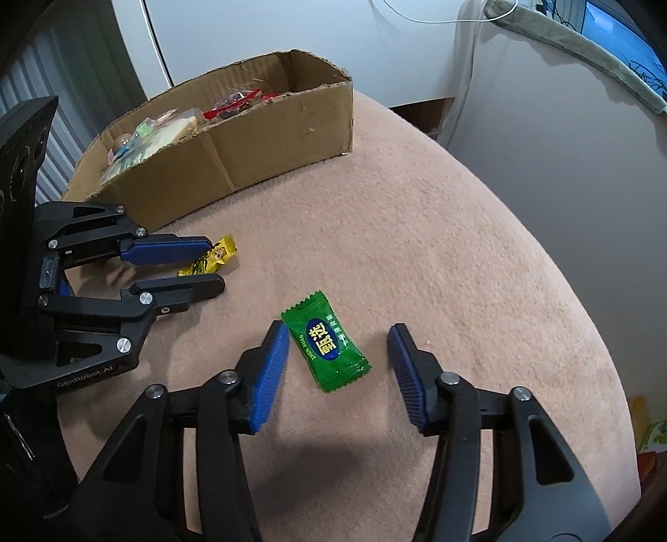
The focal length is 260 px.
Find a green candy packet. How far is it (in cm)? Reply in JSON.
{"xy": [334, 360], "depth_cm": 11.5}
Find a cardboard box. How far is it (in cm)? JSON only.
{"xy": [304, 126], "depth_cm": 15.6}
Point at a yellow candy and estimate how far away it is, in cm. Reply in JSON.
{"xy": [223, 249], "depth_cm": 14.7}
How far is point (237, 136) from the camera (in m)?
0.138
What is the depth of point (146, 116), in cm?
20.2
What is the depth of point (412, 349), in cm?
9.5
